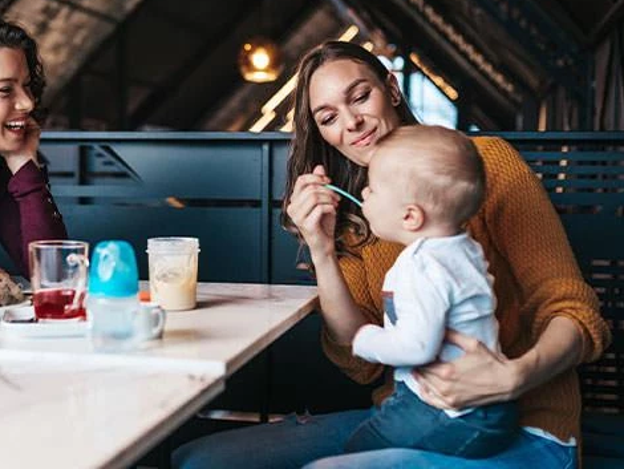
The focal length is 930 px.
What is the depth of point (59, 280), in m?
1.457
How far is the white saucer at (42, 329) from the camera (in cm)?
140.2
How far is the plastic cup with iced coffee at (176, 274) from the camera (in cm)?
167.7
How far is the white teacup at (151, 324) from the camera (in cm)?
131.9
